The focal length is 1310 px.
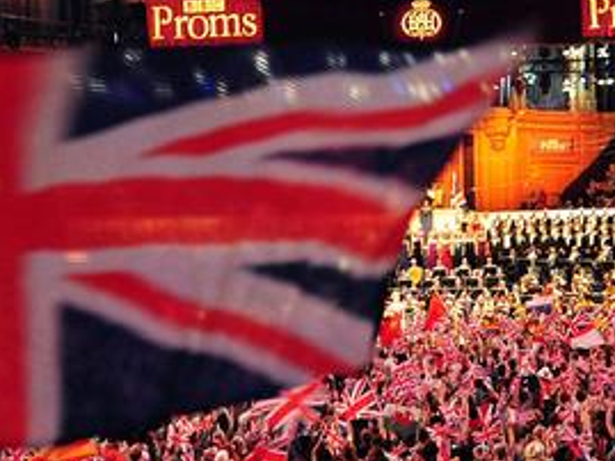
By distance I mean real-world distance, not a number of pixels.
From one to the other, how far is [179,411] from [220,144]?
71cm

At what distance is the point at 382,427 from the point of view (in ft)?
44.2

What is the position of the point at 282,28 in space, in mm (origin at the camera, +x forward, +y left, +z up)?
(32305, 625, 5021)

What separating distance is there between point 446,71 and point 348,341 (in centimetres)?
83

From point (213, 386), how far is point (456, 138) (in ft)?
3.17

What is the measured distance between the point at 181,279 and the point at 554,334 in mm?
16364

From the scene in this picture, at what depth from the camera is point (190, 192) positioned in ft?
11.5

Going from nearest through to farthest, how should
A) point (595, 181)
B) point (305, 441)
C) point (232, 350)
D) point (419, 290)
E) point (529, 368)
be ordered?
point (232, 350) → point (305, 441) → point (529, 368) → point (419, 290) → point (595, 181)

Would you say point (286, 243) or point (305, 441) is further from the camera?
point (305, 441)

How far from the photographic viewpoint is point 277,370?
139 inches

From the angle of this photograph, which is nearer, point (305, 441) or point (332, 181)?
point (332, 181)

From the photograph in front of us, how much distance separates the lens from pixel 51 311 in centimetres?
334

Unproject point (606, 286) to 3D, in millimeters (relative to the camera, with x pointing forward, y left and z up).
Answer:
(29681, -6859, -1291)

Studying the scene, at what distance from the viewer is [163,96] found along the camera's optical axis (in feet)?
11.4

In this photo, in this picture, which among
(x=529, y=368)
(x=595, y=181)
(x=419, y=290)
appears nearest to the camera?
(x=529, y=368)

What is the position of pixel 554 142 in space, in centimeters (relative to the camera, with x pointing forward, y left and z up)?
(4178, -799, 284)

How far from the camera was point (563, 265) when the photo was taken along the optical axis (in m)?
31.5

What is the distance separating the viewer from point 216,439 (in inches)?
489

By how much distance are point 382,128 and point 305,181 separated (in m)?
0.28

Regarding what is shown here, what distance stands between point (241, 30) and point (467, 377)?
655 inches

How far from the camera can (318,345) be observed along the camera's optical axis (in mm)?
3567

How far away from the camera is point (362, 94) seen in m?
3.73

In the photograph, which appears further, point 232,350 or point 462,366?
point 462,366
